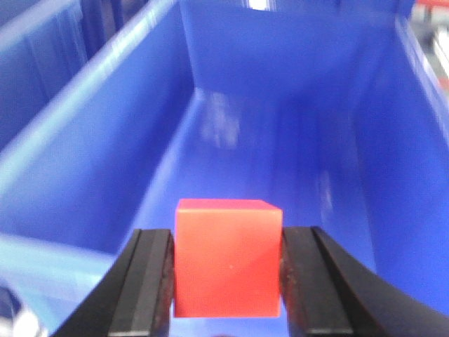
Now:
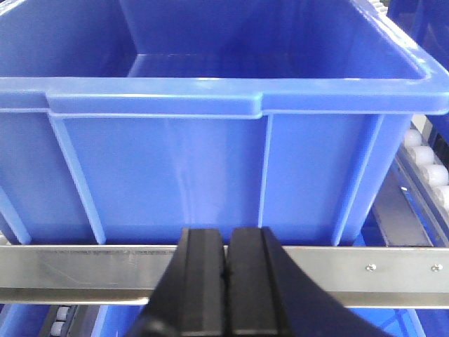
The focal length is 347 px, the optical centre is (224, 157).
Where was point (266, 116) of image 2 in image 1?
hidden
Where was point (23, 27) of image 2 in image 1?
[93, 104]
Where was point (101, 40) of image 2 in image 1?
[163, 84]
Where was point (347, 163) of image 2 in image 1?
out of view
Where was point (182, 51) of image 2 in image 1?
[241, 95]
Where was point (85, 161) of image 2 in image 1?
hidden
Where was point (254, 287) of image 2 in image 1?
on the gripper
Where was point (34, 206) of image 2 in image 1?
hidden
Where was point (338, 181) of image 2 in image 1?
out of view
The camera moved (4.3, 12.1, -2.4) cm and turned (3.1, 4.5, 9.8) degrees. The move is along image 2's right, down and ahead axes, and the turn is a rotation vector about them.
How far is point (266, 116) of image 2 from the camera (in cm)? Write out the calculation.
Same point in image 1: hidden, so can't triangulate
Depth: about 22.7 cm
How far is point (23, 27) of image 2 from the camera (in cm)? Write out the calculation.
Same point in image 1: (93, 104)
Lens distortion: small
With the camera's turn undone = (93, 104) rotated by (-3.1, -4.5, -9.8) degrees = (56, 148)
Disparity in y = 148 - 27 = 121 px
Pixels from centre = 148 - 157 = -9 px
Depth = (focal length * move down - pixels from centre * move ahead) / disparity = (347 * 12.1 - (-9) * (-2.4)) / 121 = (4198.7 - 21.6) / 121 = 4177.1 / 121 = 34.5 cm
